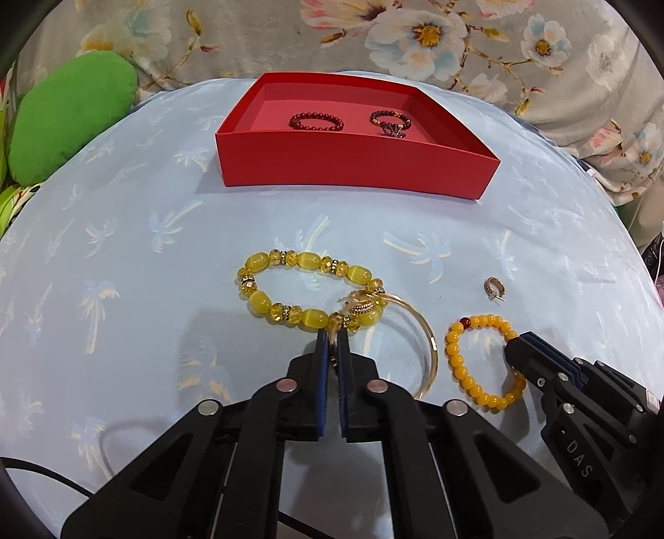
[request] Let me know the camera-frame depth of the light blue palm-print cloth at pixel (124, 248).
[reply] approx. 0.144 m
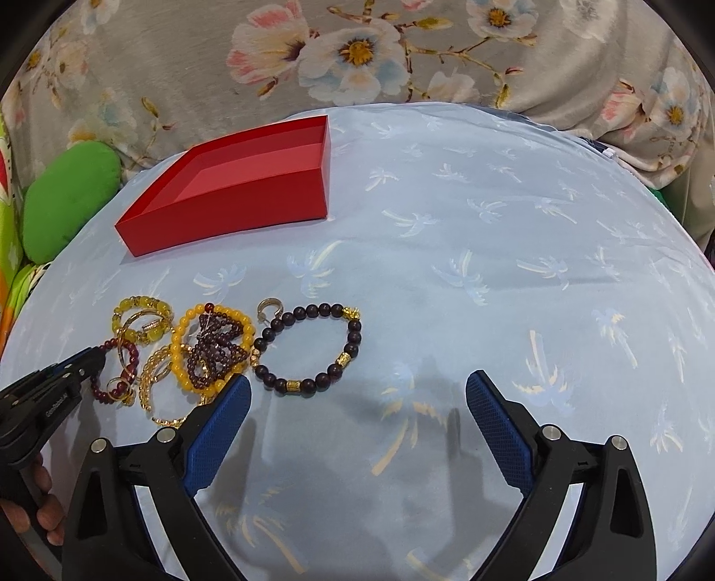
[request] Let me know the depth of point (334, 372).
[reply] approx. 0.140 m
